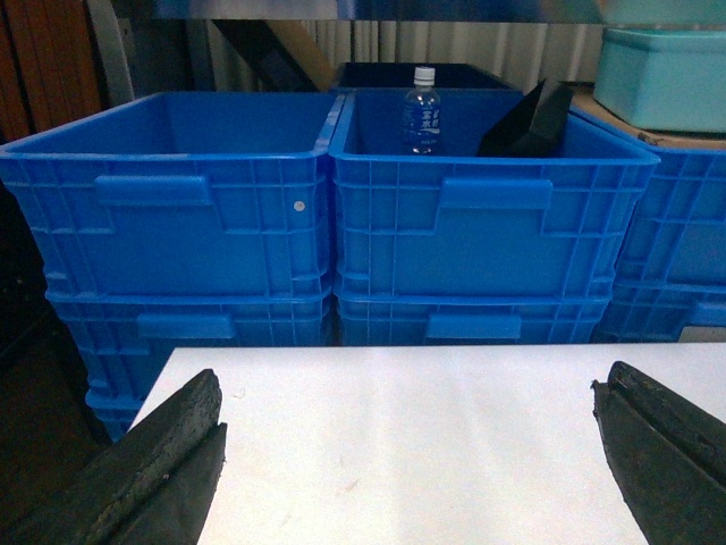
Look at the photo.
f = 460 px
Checking: how far is the spot at pixel (x=606, y=109) from my camera right now in millimetres? No need to be exact. Number only.
=> 643
Estimate the true distance between the spot at pixel (x=96, y=67) and the spot at pixel (x=606, y=109). (in millimetres) No need to be exact. Number only.
=> 767
Distance between the spot at pixel (x=178, y=266) and the spot at pixel (x=653, y=323) please
(in millimetres) No need to be exact. Number only.
=> 551
